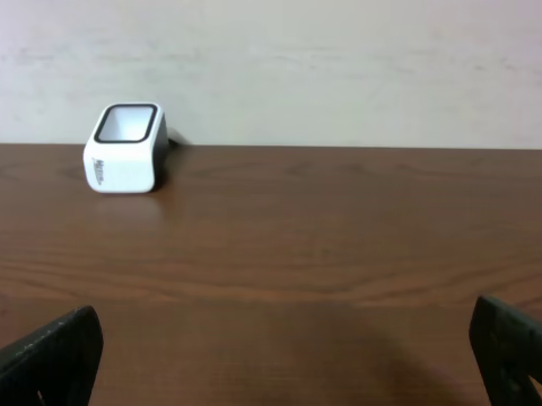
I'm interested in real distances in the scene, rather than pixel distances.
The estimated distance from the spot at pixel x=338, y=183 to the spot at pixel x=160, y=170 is 9.7 in.
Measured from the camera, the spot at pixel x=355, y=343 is 11.1 in away.
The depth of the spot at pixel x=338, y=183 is 19.6 in.
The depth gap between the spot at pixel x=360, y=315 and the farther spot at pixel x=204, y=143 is 12.3 in.
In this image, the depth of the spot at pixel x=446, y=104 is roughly 21.9 in.
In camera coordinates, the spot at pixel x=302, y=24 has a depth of 20.2 in.
